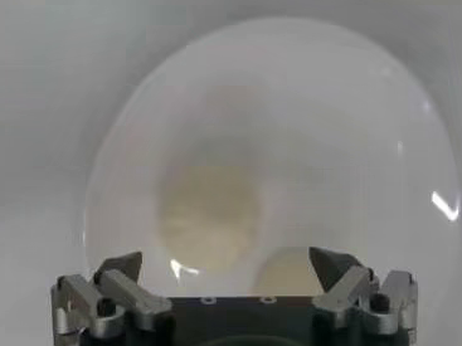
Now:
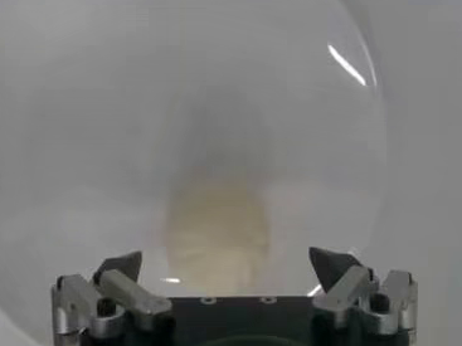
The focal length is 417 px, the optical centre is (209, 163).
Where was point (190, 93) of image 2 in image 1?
[291, 172]
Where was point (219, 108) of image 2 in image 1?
[313, 188]
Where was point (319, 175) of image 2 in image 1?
[391, 257]
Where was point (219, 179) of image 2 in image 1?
[304, 250]
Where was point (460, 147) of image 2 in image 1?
out of view
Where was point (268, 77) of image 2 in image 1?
[359, 165]
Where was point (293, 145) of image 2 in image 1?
[373, 227]
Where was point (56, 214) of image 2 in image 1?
[164, 265]
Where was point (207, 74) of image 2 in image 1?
[307, 157]
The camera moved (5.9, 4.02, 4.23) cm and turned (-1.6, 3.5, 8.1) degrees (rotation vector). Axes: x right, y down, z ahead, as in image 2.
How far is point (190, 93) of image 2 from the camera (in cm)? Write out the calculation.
Match in image 1: (291, 172)
Lens distortion: small
Corrected for the turn = (291, 172) rotated by (1.6, -3.5, -8.1) degrees = (265, 151)
Parallax in x = 265 − 190 = 75 px
Pixels from centre = 265 − 209 = 56 px
Depth = (focal length × move right − pixels from centre × move ahead) ÷ parallax = (417 × 5.9 − 56 × 4.23) ÷ 75 = (2460.3 − 236.88) ÷ 75 = 2223.42 ÷ 75 = 29.6 cm
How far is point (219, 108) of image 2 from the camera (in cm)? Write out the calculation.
Match in image 1: (313, 188)
Lens distortion: small
Corrected for the turn = (313, 188) rotated by (1.6, -3.5, -8.1) degrees = (288, 163)
Parallax in x = 288 − 219 = 69 px
Pixels from centre = 288 − 209 = 79 px
Depth = (focal length × move right − pixels from centre × move ahead) ÷ parallax = (417 × 5.9 − 79 × 4.23) ÷ 69 = (2460.3 − 334.17) ÷ 69 = 2126.13 ÷ 69 = 30.8 cm
